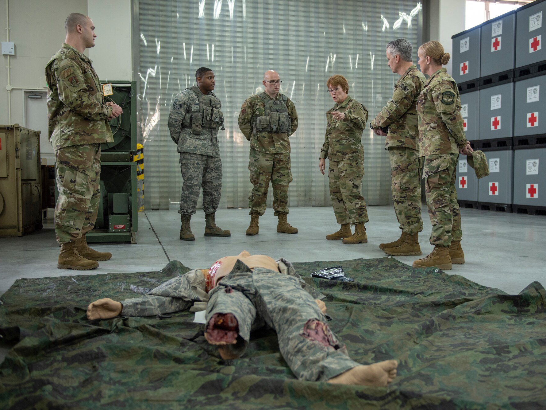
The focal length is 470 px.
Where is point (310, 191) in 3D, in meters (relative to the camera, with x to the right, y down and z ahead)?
(0.76, -0.27, 9.52)

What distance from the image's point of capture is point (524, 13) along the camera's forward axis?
7409 mm

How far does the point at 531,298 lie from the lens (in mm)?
2348

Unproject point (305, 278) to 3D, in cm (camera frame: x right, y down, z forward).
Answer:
(21, 47, 302)

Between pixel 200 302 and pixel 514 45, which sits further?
pixel 514 45

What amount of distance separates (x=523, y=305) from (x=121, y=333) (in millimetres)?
1934

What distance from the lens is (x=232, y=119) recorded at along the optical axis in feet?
29.6

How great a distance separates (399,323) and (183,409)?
3.78 ft

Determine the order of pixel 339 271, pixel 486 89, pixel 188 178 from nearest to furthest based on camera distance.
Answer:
1. pixel 339 271
2. pixel 188 178
3. pixel 486 89

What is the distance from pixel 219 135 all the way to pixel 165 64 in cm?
161

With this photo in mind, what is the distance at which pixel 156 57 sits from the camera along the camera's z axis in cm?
861

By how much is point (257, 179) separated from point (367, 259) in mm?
2023

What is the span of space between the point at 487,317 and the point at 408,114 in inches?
91.6

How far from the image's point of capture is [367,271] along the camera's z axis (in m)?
3.34

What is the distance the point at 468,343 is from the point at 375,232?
12.4 feet

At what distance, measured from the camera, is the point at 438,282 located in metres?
2.99

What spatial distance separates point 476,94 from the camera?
27.8 feet

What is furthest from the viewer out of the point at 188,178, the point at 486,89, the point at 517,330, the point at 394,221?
the point at 486,89

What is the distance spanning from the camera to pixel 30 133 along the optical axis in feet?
19.6

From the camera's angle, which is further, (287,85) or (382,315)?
(287,85)

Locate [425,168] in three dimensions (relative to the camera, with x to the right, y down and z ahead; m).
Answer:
(1.15, -0.27, 3.53)

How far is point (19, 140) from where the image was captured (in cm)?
548

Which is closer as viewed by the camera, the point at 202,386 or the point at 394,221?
the point at 202,386
